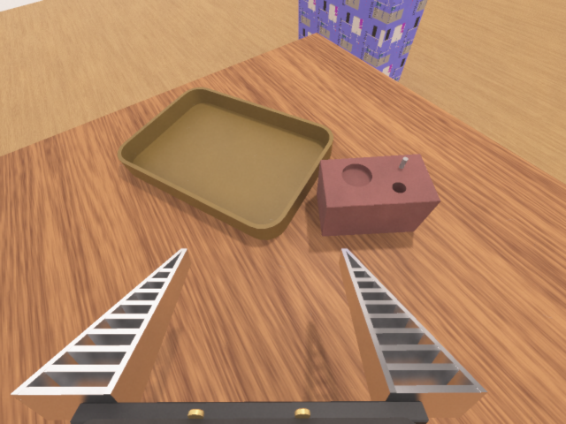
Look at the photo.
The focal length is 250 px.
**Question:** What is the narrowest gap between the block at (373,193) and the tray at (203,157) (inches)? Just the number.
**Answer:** 0.3

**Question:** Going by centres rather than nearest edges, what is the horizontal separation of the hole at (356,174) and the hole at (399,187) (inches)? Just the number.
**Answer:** 1.4

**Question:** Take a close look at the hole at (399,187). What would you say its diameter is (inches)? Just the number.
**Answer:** 0.4

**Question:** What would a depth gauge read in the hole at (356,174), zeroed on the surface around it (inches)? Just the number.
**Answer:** 0.2

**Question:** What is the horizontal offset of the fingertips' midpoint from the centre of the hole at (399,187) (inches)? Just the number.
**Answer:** 4.9

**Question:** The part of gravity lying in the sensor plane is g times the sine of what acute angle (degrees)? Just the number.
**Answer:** 31

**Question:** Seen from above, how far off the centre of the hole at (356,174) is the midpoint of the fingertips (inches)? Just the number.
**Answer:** 4.3

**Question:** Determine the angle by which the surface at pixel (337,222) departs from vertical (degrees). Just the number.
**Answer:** 0

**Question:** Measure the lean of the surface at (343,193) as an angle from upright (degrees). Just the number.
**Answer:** 90

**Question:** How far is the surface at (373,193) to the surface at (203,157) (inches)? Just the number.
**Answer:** 8.1

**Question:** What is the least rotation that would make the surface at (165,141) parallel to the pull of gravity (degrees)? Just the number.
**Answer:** 90

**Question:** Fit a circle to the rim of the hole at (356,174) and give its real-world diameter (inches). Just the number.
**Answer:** 1.0

